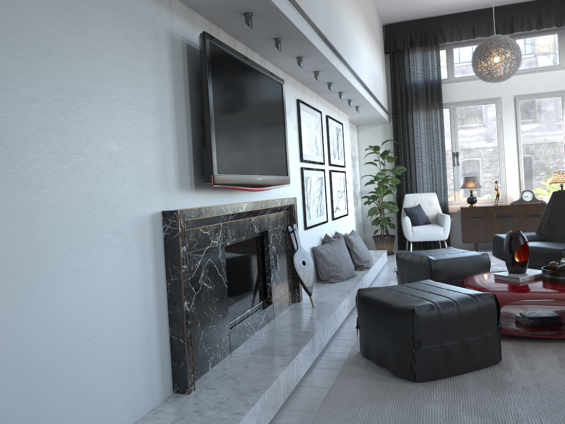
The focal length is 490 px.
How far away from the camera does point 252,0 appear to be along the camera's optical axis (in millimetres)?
2341

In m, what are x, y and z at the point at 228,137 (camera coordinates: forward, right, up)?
(2.45, -0.27, 0.28)

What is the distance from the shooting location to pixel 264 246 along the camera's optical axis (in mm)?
3183

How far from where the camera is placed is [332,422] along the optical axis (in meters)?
2.03

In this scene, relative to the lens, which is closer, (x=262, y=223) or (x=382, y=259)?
(x=262, y=223)

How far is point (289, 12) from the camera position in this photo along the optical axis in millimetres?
2627

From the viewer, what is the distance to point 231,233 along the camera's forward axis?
8.56 ft

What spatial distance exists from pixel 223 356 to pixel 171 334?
1.58ft

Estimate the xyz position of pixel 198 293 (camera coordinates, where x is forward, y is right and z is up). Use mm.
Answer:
(2237, -382, -462)

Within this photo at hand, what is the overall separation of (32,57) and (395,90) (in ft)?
20.6

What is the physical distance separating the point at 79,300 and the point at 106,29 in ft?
3.15

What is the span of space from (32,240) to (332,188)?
12.8ft

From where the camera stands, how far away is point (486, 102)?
6.82 m

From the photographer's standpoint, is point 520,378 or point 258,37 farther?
point 258,37

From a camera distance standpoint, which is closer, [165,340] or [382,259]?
[165,340]

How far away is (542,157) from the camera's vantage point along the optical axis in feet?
21.8

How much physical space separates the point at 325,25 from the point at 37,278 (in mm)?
2695

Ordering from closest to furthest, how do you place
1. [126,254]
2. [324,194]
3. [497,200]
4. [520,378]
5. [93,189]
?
[93,189]
[126,254]
[520,378]
[324,194]
[497,200]

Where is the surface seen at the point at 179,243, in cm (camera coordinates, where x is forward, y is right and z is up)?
(202, -43, -21)

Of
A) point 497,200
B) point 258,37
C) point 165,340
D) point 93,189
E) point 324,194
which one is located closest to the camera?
point 93,189

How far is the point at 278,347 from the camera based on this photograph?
8.42 feet

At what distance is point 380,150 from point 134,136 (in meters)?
5.80

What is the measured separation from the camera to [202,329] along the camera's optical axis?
2.25m
